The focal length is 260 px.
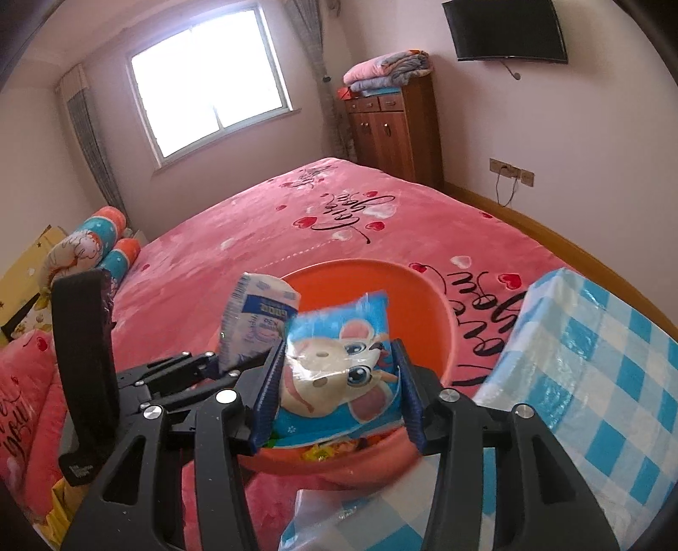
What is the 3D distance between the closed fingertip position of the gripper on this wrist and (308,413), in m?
0.046

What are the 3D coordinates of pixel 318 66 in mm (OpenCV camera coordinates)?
(-214, -2059, 1881)

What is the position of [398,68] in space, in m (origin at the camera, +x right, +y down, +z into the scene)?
(0.365, -1.361, 1.238)

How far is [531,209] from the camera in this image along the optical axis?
1.257 m

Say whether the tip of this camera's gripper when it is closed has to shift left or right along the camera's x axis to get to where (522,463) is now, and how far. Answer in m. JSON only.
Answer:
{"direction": "right", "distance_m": 0.047}

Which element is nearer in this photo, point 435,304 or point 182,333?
point 435,304

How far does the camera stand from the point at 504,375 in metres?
0.241

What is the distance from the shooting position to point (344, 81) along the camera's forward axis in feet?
5.533

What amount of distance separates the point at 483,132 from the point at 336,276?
5.485 feet

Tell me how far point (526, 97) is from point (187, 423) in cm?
167.2

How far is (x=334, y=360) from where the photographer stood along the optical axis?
0.097 meters

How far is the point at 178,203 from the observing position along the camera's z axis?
213.0 centimetres

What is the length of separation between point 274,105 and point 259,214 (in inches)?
72.89

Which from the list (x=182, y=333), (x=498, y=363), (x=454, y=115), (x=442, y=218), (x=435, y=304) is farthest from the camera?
(x=454, y=115)

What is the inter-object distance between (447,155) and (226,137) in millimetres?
1968

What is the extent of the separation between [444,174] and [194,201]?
7.530 feet

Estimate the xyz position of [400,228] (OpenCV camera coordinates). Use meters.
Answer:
(0.167, -0.150, 0.719)

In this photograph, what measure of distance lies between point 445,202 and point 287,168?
6.841ft

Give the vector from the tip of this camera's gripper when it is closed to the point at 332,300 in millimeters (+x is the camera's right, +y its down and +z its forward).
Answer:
(-11, -15, 159)

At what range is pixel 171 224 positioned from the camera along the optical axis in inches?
86.52

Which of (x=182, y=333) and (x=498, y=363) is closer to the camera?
(x=498, y=363)

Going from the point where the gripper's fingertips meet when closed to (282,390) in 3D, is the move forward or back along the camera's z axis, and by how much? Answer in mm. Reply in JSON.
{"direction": "back", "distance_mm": 39}

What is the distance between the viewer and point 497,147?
49.93 inches

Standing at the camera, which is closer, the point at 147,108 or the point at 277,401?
the point at 277,401

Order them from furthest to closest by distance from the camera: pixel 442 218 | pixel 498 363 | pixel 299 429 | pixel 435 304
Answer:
pixel 442 218
pixel 498 363
pixel 435 304
pixel 299 429

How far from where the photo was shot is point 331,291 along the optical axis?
11.27 inches

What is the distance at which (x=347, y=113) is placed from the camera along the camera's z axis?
83.69 inches
